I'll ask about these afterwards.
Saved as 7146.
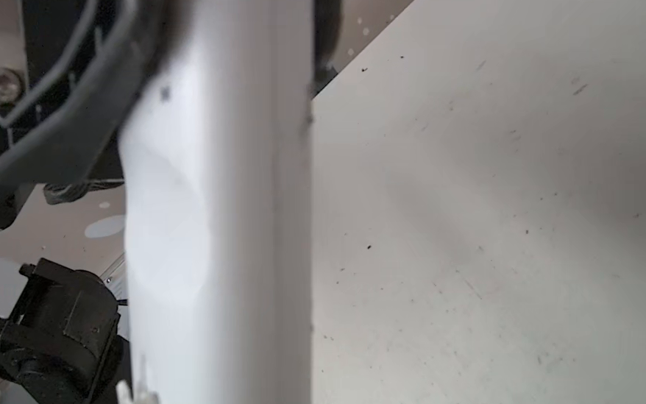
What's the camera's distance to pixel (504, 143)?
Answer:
36.5 cm.
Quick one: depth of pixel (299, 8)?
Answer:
6.0 cm.
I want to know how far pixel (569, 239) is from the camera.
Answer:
28.9 cm.
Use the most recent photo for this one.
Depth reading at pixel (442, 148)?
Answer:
40.1 cm.
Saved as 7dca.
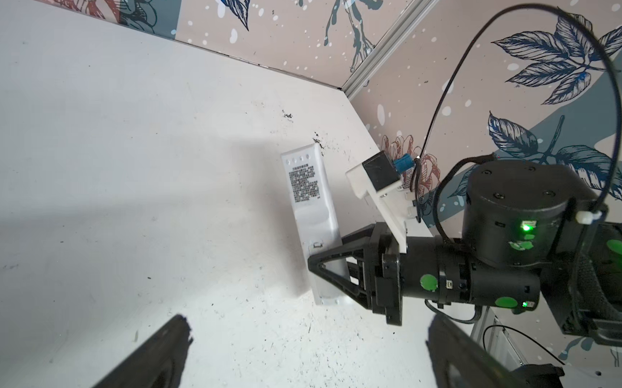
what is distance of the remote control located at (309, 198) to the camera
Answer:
28.2 cm.
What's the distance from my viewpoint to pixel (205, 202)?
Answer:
31.4 cm.
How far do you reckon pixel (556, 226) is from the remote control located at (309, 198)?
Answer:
20.3 cm.
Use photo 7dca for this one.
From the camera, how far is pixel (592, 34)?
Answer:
47.6 cm.
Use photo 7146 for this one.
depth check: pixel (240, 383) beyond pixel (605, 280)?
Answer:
No.
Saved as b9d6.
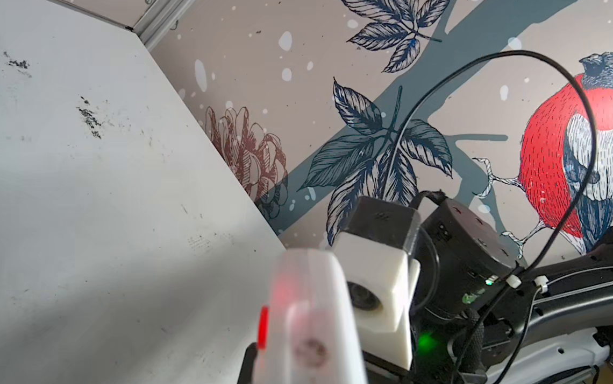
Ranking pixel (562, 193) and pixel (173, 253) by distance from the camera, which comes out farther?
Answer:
Pixel (562, 193).
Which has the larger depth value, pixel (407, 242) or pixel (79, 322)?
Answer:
Pixel (79, 322).
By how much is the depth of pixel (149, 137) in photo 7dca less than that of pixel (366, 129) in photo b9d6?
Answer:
41.2 cm.
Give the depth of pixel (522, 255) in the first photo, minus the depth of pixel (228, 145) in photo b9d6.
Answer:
-50.3 cm.
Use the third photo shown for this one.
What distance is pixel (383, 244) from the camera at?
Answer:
14.7 cm.
